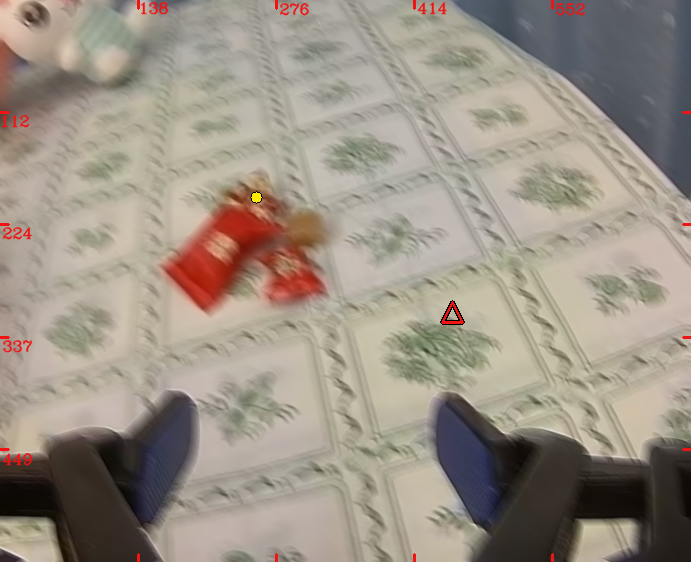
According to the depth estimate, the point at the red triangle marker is 31 cm from the camera.
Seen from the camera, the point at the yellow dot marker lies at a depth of 38 cm.
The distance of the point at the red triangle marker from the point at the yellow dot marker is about 15 cm.
